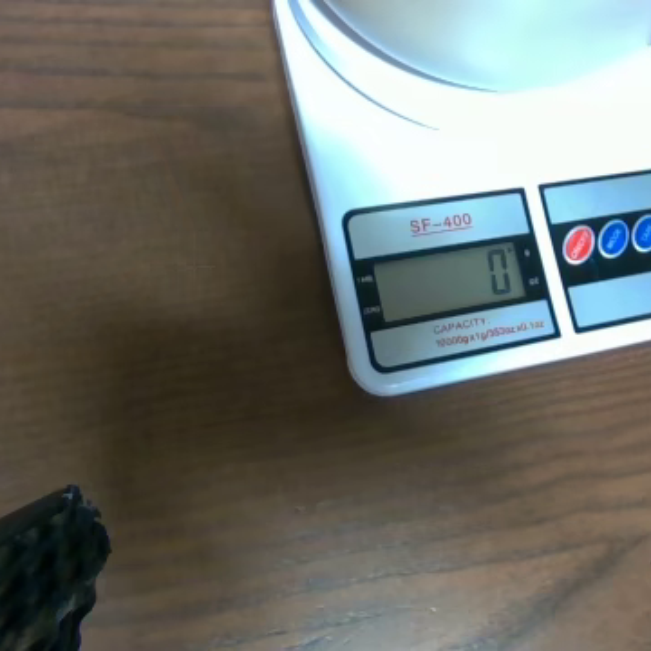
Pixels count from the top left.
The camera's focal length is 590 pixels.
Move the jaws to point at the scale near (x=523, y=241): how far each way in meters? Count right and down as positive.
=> +0.05, -0.01
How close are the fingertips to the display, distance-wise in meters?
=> 0.12
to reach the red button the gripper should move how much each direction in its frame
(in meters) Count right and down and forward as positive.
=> +0.07, -0.01, +0.14
